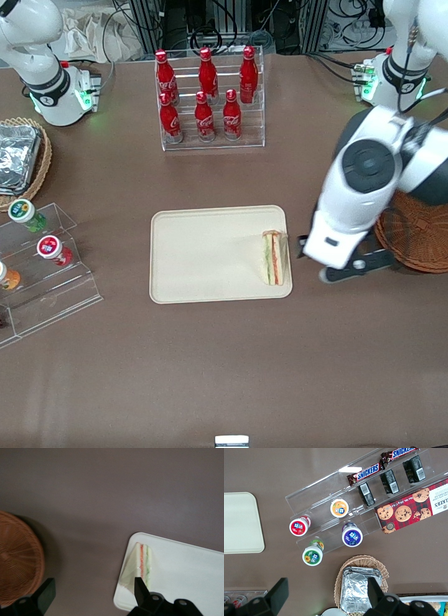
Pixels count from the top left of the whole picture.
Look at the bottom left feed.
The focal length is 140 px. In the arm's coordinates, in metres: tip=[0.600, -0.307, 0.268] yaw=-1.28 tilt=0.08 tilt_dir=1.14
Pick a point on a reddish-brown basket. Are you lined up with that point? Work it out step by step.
Reddish-brown basket: pixel (17, 559)
Spot straight below the gripper: (113, 540)
Error right in the picture: about -0.310 m
Error up in the picture: about -0.057 m
Picture right, in the arm's axes = (cos(yaw), sin(yaw)) = (cos(-1.28), sin(-1.28)) = (0.287, -0.958)
Picture up, in the arm's axes = (-sin(yaw), cos(yaw)) = (0.958, 0.287)
Move = error right * picture right + error up * picture up = -0.310 * (0.287, -0.958) + (-0.057) * (0.958, 0.287) = (-0.144, 0.281) m
Target = tip + move = (0.600, -0.307) + (-0.144, 0.281) = (0.456, -0.026) m
Length of the move = sqrt((-0.144)^2 + 0.281^2) = 0.316 m
Lined up (within 0.02 m)? 0.316 >= 0.02, so no
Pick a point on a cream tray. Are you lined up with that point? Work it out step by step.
Cream tray: pixel (182, 567)
Spot straight below the gripper: (113, 540)
Error right in the picture: about 0.212 m
Error up in the picture: about -0.083 m
Picture right, in the arm's axes = (cos(yaw), sin(yaw)) = (cos(-1.28), sin(-1.28)) = (0.287, -0.958)
Picture up, in the arm's axes = (-sin(yaw), cos(yaw)) = (0.958, 0.287)
Move = error right * picture right + error up * picture up = 0.212 * (0.287, -0.958) + (-0.083) * (0.958, 0.287) = (-0.019, -0.227) m
Target = tip + move = (0.600, -0.307) + (-0.019, -0.227) = (0.581, -0.534) m
Length of the move = sqrt((-0.019)^2 + (-0.227)^2) = 0.228 m
Lined up (within 0.02 m)? 0.228 >= 0.02, so no
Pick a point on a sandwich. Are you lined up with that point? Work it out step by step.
Sandwich: pixel (140, 562)
Spot straight below the gripper: (113, 540)
Error right in the picture: about 0.083 m
Error up in the picture: about -0.068 m
Picture right, in the arm's axes = (cos(yaw), sin(yaw)) = (cos(-1.28), sin(-1.28)) = (0.287, -0.958)
Picture up, in the arm's axes = (-sin(yaw), cos(yaw)) = (0.958, 0.287)
Move = error right * picture right + error up * picture up = 0.083 * (0.287, -0.958) + (-0.068) * (0.958, 0.287) = (-0.041, -0.099) m
Target = tip + move = (0.600, -0.307) + (-0.041, -0.099) = (0.559, -0.406) m
Length of the move = sqrt((-0.041)^2 + (-0.099)^2) = 0.107 m
Lined up (within 0.02 m)? 0.107 >= 0.02, so no
